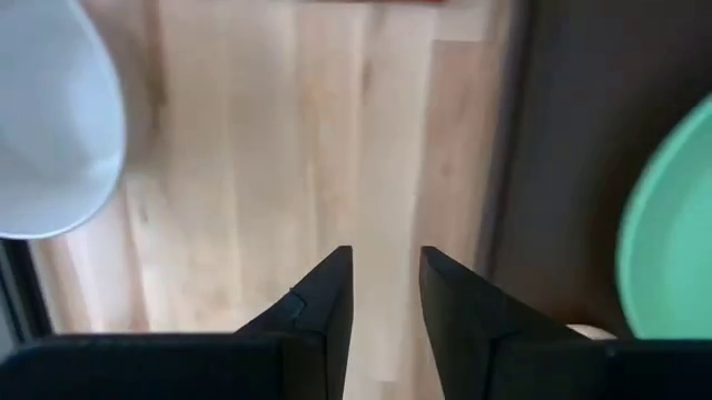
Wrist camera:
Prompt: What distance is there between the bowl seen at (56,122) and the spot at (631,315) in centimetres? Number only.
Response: 42.5

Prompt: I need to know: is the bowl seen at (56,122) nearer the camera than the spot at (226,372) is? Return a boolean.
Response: false

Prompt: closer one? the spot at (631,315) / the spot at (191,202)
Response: spot at (631,315)

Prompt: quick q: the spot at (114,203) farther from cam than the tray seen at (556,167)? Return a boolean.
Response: true

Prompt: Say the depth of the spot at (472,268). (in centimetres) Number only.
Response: 27.0

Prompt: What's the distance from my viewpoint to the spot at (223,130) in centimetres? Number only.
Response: 25.6

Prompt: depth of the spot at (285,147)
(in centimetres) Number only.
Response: 25.6

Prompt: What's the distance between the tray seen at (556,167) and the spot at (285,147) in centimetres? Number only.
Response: 18.7

